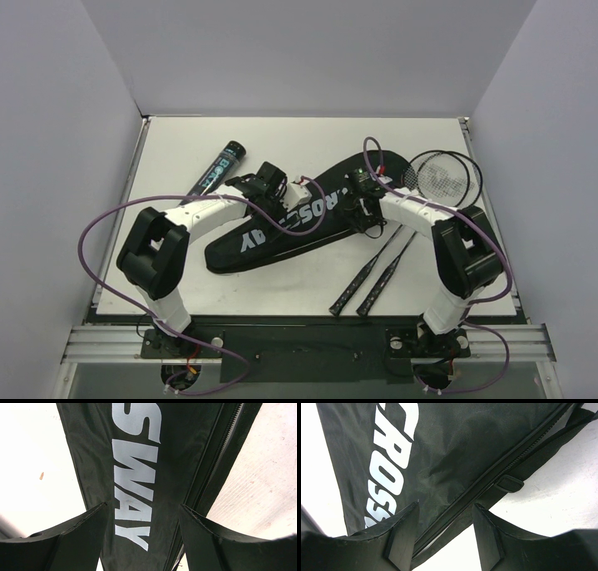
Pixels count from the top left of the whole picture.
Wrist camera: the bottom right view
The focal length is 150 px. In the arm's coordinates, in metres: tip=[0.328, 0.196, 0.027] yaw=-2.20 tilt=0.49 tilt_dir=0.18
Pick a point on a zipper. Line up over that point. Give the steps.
Zipper: at (492, 481)
Where the gripper would land: (451, 495)
Error right in the image ~ 0.039 m
Error up in the image ~ 0.026 m
Image right, in the arm's axes = (cos(yaw), sin(yaw)) = (cos(-2.20), sin(-2.20)) = (-0.589, -0.808)
Image up, in the arm's axes = (-sin(yaw), cos(yaw)) = (0.808, -0.589)
Move = error right * image right + error up * image up = 0.039 * (-0.589, -0.808) + 0.026 * (0.808, -0.589) = (-0.002, -0.047) m
Goal = tip + move = (0.328, 0.196) + (-0.002, -0.047) = (0.326, 0.149) m
Length of the move = sqrt((-0.002)**2 + (-0.047)**2) = 0.047 m
Already lined up (within 0.02 m)? 0.047 >= 0.02, so no
